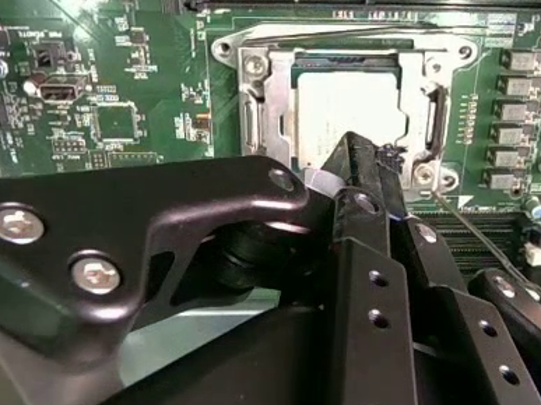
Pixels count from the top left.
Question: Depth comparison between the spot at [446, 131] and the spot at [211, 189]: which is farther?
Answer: spot at [446, 131]

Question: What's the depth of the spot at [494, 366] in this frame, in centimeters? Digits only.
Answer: 8.2

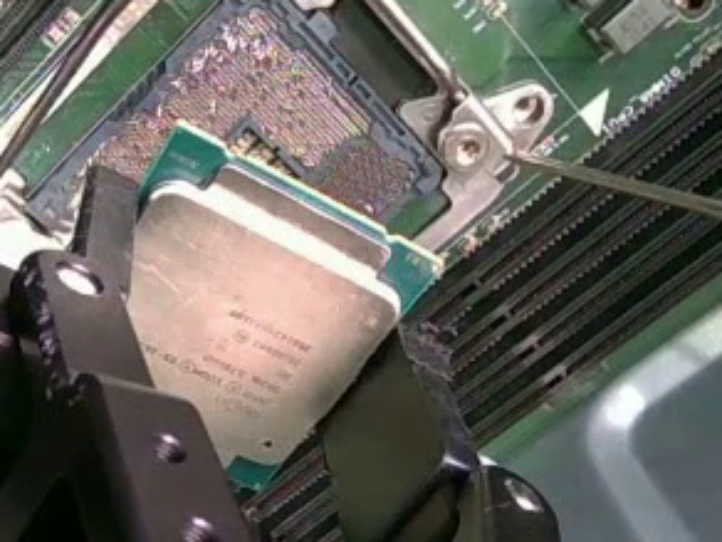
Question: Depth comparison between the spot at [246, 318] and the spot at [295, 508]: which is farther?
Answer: spot at [295, 508]

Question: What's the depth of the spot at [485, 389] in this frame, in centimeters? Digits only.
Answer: 21.4

